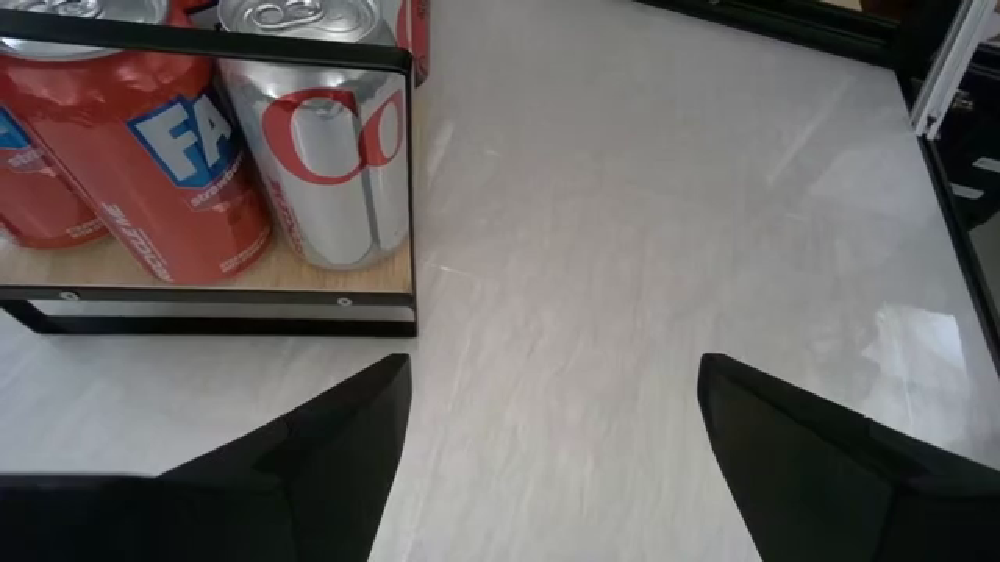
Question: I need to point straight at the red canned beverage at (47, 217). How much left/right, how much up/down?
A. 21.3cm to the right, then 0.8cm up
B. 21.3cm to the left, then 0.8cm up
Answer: B. 21.3cm to the left, then 0.8cm up

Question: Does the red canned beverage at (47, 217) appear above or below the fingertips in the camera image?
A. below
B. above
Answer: B. above

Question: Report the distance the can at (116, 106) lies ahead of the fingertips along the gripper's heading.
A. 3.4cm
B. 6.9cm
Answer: B. 6.9cm

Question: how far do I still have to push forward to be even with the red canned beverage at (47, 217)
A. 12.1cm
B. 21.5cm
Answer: A. 12.1cm

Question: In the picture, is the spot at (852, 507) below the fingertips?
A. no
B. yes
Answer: B. yes

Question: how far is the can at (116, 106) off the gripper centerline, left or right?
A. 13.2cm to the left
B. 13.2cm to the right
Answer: A. 13.2cm to the left

